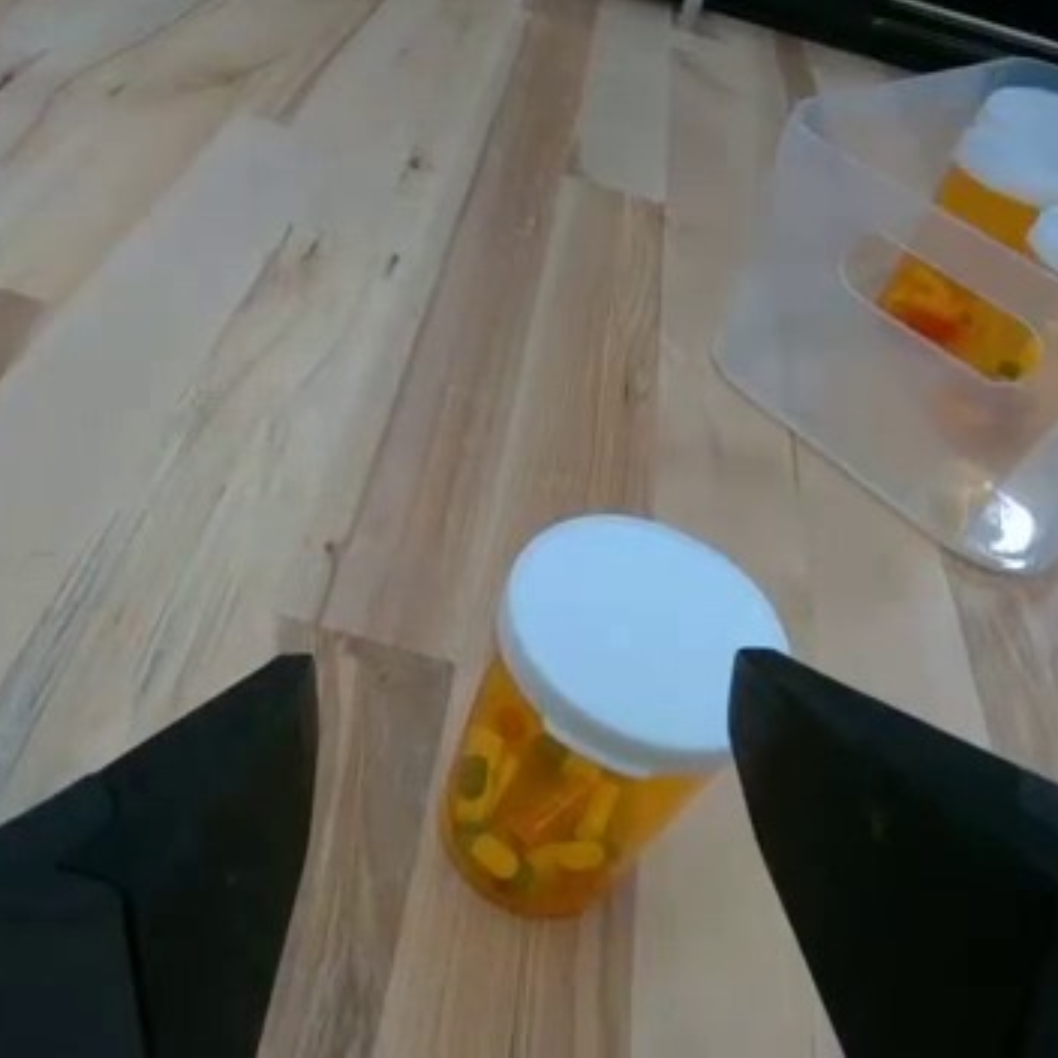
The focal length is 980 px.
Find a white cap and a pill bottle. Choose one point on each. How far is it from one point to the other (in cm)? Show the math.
White cap: at (635, 608), depth ≈ 15.5 cm
Pill bottle: at (596, 743), depth ≈ 14.2 cm
Offset across the image ≈ 2.0 cm
Depth offset = 15.5 - 14.2 = 1.3 cm
Straight-line distance = √(offset across the image² + depth offset²) = √(2.0² + 1.3²) = 2.4 cm
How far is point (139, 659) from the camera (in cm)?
20.8
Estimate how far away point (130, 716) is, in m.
0.20
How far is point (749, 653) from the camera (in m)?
0.10
